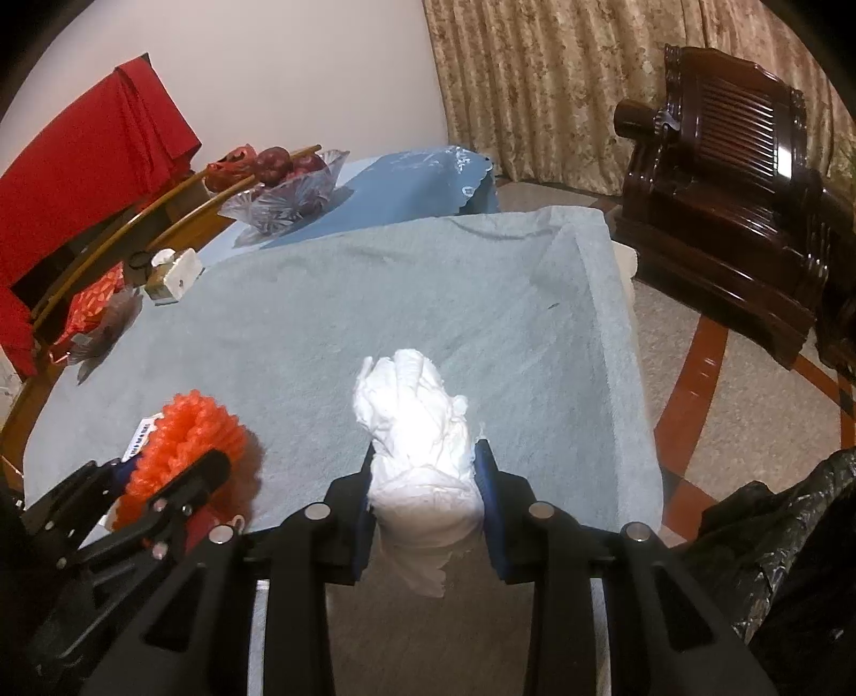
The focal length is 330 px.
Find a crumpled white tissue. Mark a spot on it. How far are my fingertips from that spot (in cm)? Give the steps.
Where the fingertips would meet: pixel (431, 455), depth ≈ 12.9 cm
Crumpled white tissue: pixel (412, 406), depth ≈ 11.2 cm
Ahead = object depth - fingertip depth = 11.2 - 12.9 = -1.7 cm
Right of the fingertips ≈ -0.7 cm
Down from the fingertips ≈ -2.2 cm
Total distance = √(ahead² + right² + down²) = √((-1.7)² + (-0.7)² + (-2.2)²) = 2.9 cm
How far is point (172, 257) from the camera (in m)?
0.413
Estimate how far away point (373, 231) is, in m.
0.329
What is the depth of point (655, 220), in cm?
78.1
